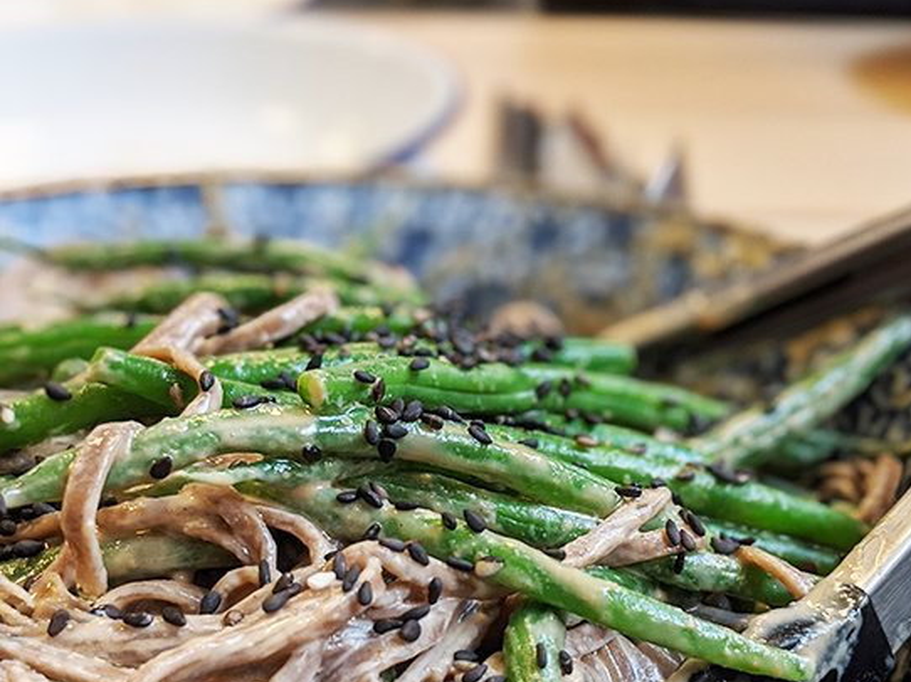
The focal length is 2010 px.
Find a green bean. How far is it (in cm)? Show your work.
Location: (542, 582)
Endpoints: (239, 486), (804, 672)
Apparent size = √((804 − 239)² + (672 − 486)²) = 595 px
True size ≈ 9.5 cm
Depth = focal length × true size / apparent size = 2010 × 9.5 / 595 = 32.1 cm
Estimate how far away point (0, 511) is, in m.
0.329
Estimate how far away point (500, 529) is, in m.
0.333
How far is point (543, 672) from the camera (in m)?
0.316
